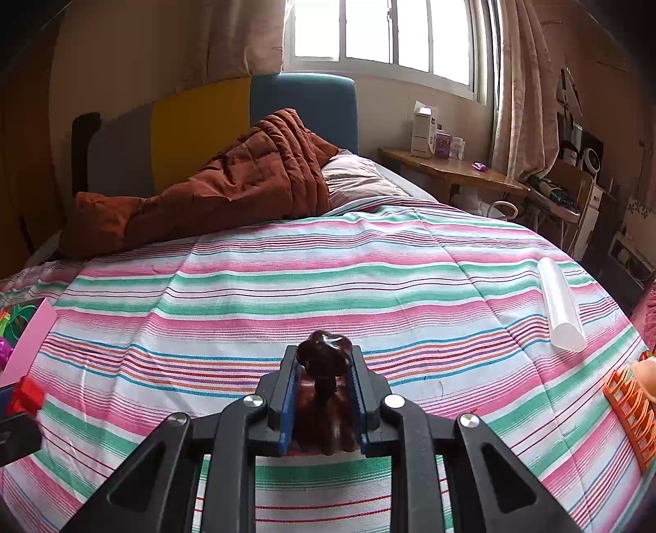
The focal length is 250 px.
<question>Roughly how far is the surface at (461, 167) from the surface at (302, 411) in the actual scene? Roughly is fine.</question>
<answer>Approximately 105 centimetres.</answer>
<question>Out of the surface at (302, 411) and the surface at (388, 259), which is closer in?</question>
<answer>The surface at (302, 411).</answer>
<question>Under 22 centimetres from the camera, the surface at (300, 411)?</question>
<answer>Yep.</answer>
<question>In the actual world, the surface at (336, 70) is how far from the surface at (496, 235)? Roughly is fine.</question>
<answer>Approximately 103 centimetres.</answer>
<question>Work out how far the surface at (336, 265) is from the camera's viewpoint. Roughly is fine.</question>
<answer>Approximately 27 centimetres.</answer>
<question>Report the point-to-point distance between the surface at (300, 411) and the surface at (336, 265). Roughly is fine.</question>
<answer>Approximately 18 centimetres.</answer>
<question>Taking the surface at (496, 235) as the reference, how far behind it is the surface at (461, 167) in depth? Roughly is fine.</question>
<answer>Approximately 46 centimetres.</answer>
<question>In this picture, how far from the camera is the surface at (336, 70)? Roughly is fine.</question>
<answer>Approximately 82 centimetres.</answer>
